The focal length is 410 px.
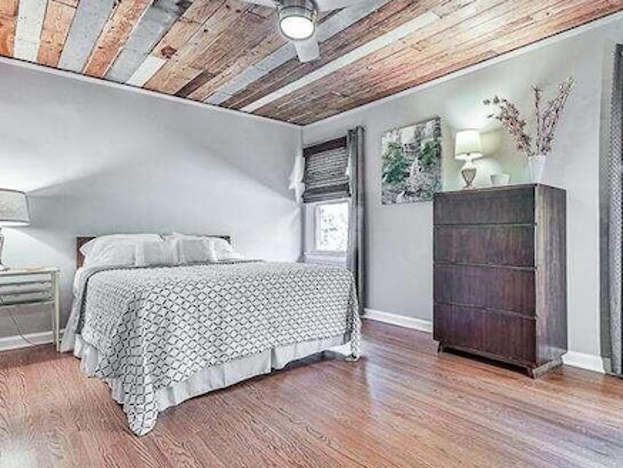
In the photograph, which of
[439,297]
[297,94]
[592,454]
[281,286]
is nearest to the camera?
[592,454]

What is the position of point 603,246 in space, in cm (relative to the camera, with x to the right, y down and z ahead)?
(212, 7, 314)

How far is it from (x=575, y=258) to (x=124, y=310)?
10.6 feet

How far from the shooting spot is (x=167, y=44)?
10.5 ft

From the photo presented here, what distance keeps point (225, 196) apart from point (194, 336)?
2.69m

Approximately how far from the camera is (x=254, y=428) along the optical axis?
2.25m

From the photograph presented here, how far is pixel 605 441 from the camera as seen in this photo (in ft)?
7.23

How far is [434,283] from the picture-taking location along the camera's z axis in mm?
3677

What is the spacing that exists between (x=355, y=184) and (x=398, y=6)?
241 centimetres

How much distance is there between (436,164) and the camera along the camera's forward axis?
4.17m

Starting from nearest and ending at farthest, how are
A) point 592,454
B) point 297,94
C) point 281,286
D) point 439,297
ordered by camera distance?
point 592,454
point 281,286
point 439,297
point 297,94

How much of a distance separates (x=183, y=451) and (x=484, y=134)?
135 inches

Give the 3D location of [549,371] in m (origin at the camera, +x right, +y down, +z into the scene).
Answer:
(1.73, 0.98, 3.19)

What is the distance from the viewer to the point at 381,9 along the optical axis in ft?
9.03

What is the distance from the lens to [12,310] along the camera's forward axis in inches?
138

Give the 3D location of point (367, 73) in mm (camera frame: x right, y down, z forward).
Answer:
(526, -1549, 3876)

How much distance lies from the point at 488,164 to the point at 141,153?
3.44 metres

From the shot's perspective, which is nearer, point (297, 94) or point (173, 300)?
point (173, 300)

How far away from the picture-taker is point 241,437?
2159mm

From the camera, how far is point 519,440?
7.21 ft

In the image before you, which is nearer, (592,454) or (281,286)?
(592,454)

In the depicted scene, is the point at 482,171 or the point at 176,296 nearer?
the point at 176,296

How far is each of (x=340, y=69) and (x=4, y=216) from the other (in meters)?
3.04
